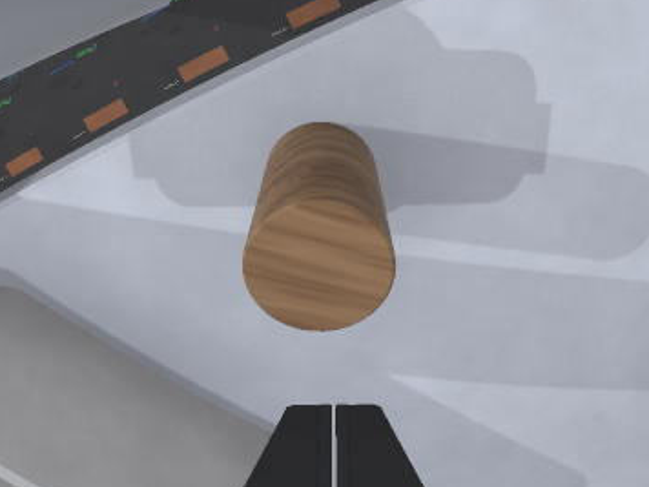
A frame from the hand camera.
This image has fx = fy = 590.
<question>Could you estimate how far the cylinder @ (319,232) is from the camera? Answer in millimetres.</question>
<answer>123</answer>
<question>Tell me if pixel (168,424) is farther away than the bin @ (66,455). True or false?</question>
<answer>true</answer>
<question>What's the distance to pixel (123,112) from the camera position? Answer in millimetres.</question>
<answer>1119</answer>
